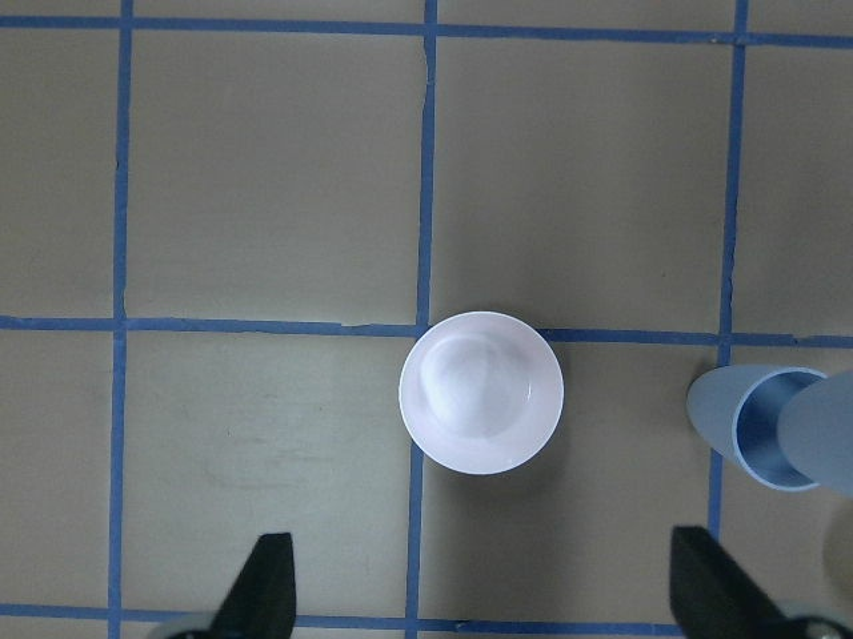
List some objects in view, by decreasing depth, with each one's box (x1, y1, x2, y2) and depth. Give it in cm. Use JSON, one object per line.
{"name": "white plate", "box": [399, 312, 564, 474], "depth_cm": 49.2}
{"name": "light blue cup", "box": [686, 365, 826, 491], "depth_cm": 40.1}

